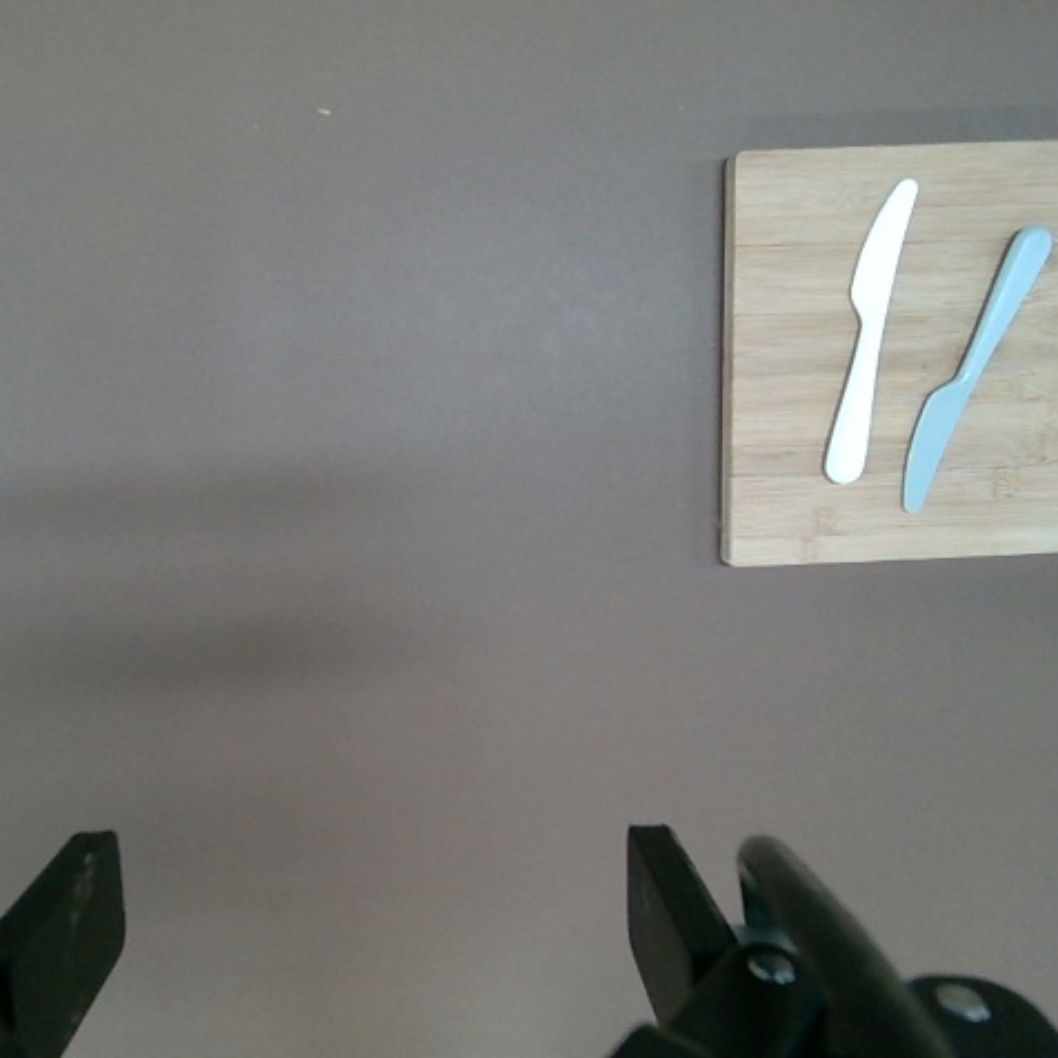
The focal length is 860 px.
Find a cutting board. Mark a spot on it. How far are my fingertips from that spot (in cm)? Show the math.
Where the fingertips would meet: at (373, 841), depth ~ 16.4 cm
Cutting board: at (1034, 478), depth ~ 51.5 cm
Forward = object depth - fingertip depth = 51.5 - 16.4 = 35.1 cm
Right of the fingertips ~ 37.7 cm
Down from the fingertips ~ -9.0 cm
Distance = sqrt(forward**2 + right**2 + down**2) = sqrt(35.1**2 + 37.7**2 + (-9.0)**2) = 52.3 cm
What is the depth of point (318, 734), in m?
0.540
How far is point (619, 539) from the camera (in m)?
0.527
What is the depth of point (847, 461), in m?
0.507
